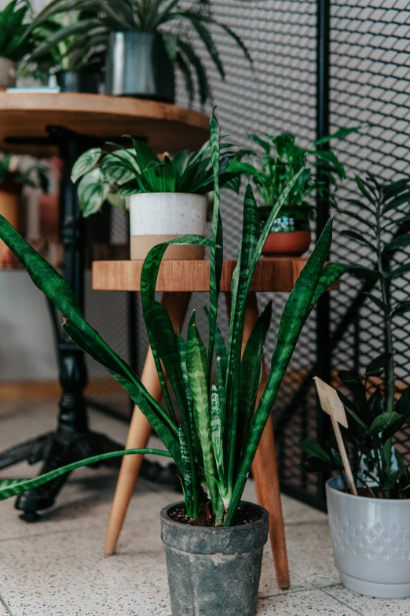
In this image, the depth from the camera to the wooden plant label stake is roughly 5.4 ft.
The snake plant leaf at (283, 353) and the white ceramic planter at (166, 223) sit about 1.1 ft from each other.
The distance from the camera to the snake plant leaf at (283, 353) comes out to 4.9 ft.
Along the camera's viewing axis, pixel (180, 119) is 6.7 ft out.
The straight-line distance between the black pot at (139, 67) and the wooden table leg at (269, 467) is 2.8 ft.
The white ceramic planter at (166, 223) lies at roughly 5.6 ft from the camera.
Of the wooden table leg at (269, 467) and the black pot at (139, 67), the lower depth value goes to the wooden table leg.
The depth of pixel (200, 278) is 5.4 ft.
